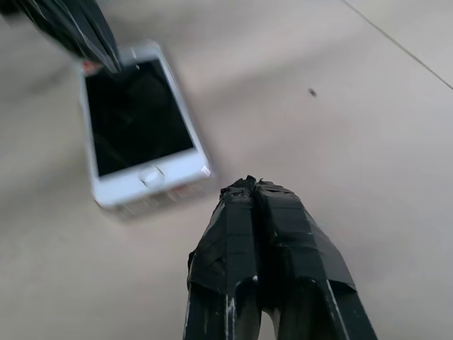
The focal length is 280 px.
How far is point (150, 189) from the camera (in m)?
0.137
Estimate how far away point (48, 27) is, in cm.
14.2
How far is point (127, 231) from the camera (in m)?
0.137
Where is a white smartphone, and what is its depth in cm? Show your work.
Location: (145, 149)
Edge pixels: (87, 152), (188, 109)
Size in pixels = √((188 − 87)² + (152 − 109)²) = 110 px
Actual size ≈ 6.2 cm
Distance from the camera = focal length × actual size / size in pixels = 280 × 6.2 / 110 = 15.8 cm
